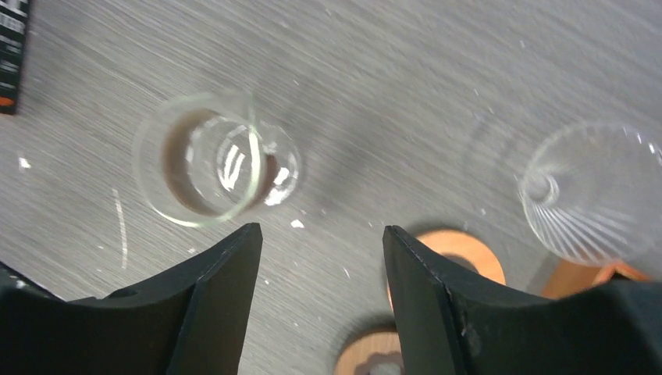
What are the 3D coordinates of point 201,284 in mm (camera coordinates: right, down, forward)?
(-30, 23, 82)

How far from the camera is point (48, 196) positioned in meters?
0.333

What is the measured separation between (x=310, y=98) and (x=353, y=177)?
0.083 m

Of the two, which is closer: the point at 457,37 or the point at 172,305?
the point at 172,305

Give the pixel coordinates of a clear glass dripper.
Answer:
(593, 191)

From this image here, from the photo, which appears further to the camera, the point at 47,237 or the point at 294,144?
the point at 47,237

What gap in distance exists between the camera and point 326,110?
31.1cm

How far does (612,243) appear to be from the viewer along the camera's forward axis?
301 mm

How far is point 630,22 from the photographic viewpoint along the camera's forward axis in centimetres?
29.1

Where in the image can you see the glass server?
(204, 160)

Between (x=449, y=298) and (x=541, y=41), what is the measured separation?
317 mm

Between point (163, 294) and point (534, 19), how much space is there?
1.177 feet

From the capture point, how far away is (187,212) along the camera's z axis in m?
0.190

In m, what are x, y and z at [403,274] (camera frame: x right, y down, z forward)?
(0.026, 0.028, 0.115)

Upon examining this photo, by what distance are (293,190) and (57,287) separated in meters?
0.261

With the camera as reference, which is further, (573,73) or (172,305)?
(573,73)

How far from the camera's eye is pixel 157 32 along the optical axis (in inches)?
12.49

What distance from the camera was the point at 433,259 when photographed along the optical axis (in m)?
0.101

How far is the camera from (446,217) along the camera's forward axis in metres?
0.309
